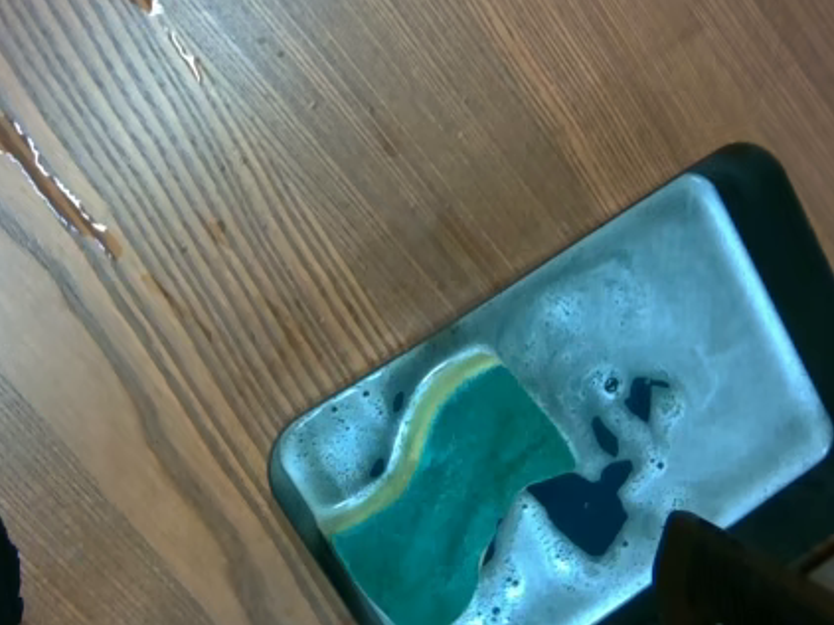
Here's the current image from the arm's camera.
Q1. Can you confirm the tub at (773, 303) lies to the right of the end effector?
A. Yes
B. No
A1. A

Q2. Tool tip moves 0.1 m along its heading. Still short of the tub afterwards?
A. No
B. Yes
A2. B

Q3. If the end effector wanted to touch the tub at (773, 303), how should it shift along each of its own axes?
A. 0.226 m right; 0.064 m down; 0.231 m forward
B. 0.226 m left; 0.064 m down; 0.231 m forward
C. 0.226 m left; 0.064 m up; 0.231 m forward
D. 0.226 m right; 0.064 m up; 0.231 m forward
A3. A

